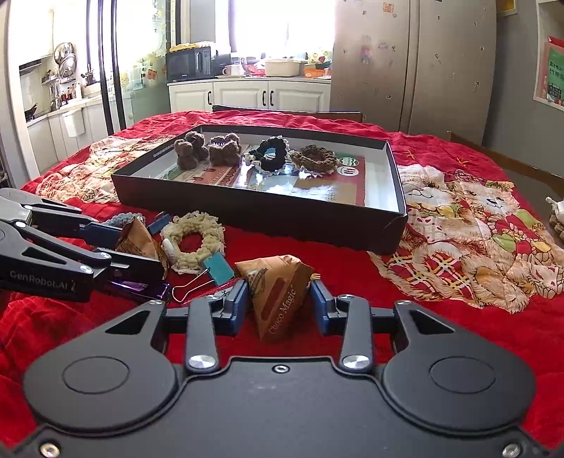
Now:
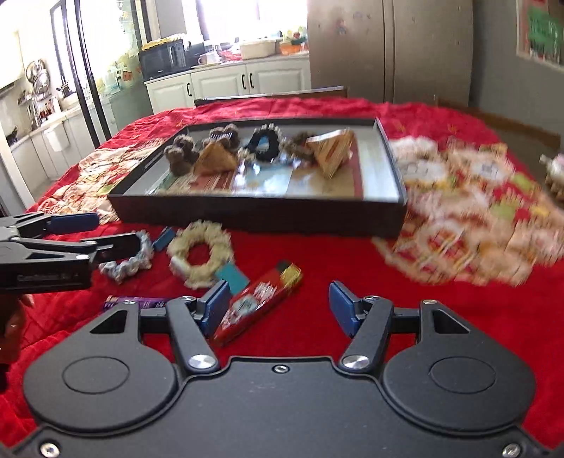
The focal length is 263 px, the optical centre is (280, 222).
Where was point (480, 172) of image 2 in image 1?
[484, 204]
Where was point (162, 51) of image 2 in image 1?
[189, 55]
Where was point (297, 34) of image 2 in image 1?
[322, 58]
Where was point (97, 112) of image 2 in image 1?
[117, 105]
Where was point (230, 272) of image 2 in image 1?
[217, 262]
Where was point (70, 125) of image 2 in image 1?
[88, 114]
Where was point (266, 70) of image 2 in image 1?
[287, 90]
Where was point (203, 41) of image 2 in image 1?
[231, 52]
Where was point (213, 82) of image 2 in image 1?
[234, 94]
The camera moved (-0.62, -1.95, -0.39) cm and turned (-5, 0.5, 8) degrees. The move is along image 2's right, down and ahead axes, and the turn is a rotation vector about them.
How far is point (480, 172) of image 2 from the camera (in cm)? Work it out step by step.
Same point in image 1: (484, 204)
Lens distortion: too large to triangulate
Estimated depth ≈ 29.0 cm
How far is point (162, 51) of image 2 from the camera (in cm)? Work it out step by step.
Same point in image 1: (189, 55)
Lens distortion: too large to triangulate
Estimated depth ≈ 156.3 cm
